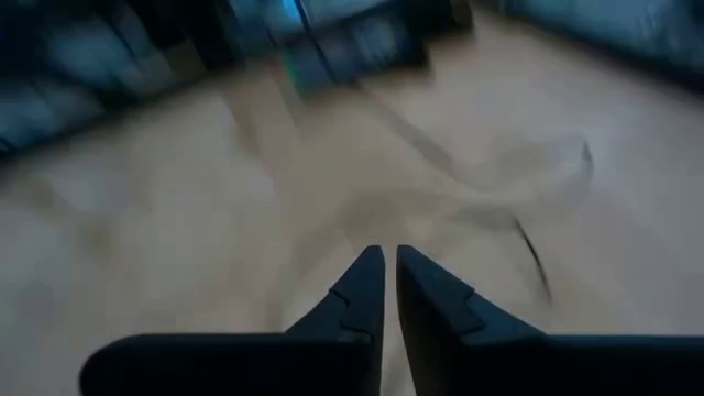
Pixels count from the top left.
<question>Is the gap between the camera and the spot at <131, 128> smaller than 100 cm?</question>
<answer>yes</answer>
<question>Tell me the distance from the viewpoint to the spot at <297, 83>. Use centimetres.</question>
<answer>~42.6 cm</answer>
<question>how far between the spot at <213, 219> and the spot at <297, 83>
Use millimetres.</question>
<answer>~194 mm</answer>
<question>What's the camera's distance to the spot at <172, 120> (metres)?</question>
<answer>~0.496 m</answer>
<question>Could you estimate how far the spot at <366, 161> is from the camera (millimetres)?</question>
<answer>~336 mm</answer>
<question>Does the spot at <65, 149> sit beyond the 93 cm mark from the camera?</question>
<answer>no</answer>
